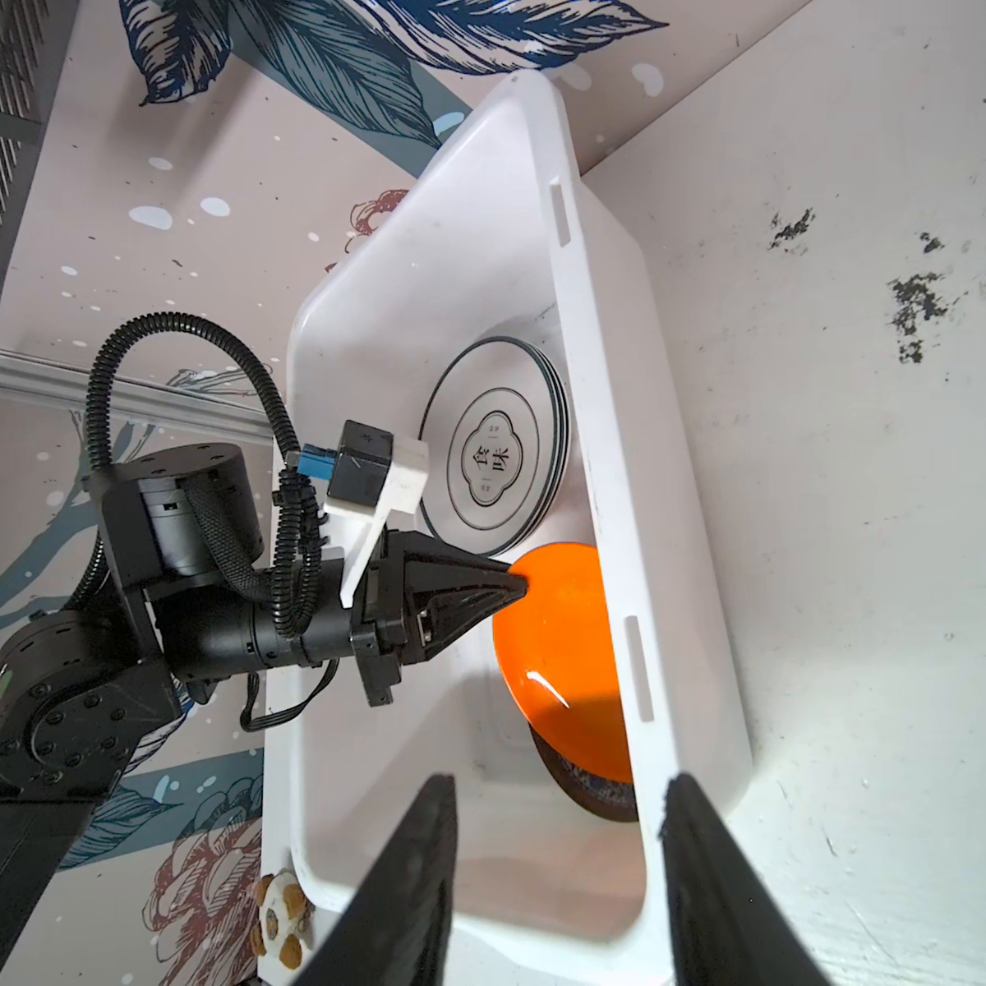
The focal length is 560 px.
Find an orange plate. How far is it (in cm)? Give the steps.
Pixel: (553, 631)
Edges: (538, 548), (571, 761)
Size in the image = √((571 - 538)² + (761 - 548)²) = 216 px
Real size ≈ 13.5 cm
Distance from the camera = focal length · real size / size in the image = 560 · 13.5 / 216 = 35.0 cm
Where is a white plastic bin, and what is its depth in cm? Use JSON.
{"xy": [498, 241], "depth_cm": 42.0}
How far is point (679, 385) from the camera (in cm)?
38.9
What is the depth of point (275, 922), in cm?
61.4
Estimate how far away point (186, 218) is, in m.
0.512
